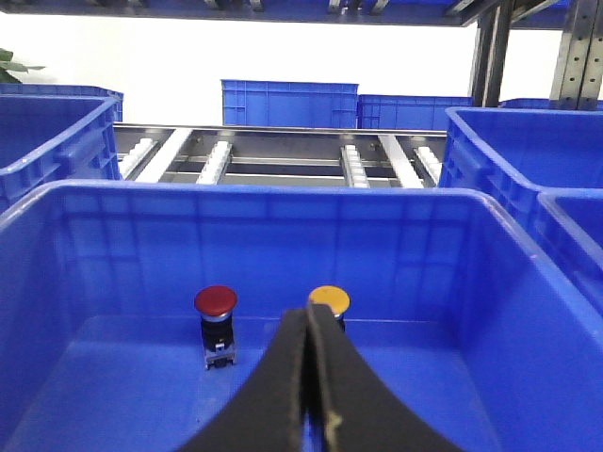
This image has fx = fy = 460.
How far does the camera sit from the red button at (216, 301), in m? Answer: 0.429 meters
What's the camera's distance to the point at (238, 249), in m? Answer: 0.474 meters
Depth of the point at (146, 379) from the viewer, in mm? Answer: 444 millimeters
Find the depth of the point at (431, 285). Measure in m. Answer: 0.499 meters
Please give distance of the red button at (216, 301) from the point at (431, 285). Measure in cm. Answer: 23.0 centimeters
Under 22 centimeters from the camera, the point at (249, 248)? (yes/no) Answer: no
